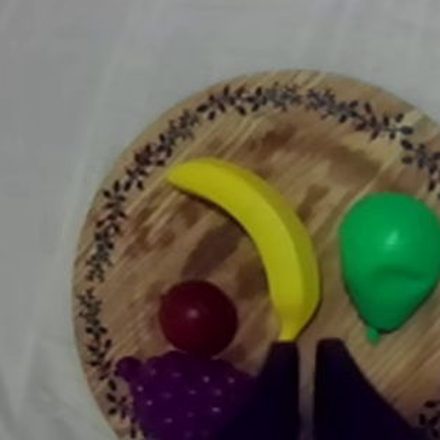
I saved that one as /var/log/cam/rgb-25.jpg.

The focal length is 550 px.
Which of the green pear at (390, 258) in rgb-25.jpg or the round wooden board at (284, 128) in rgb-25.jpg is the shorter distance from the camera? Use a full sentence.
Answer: Of the green pear at (390, 258) in rgb-25.jpg and the round wooden board at (284, 128) in rgb-25.jpg, the camera is closer to the green pear.
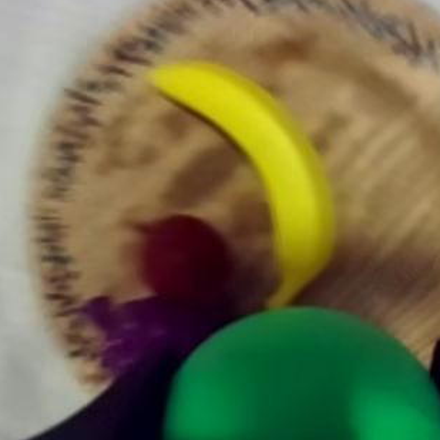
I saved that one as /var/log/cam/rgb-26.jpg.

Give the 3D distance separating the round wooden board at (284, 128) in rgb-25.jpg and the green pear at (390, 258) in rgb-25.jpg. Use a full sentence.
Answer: The distance of the round wooden board at (284, 128) in rgb-25.jpg from the green pear at (390, 258) in rgb-25.jpg is about 13.9 centimetres.
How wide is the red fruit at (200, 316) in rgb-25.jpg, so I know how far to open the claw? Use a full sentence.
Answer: Measured across, the red fruit at (200, 316) in rgb-25.jpg comes to 5.5 centimetres.
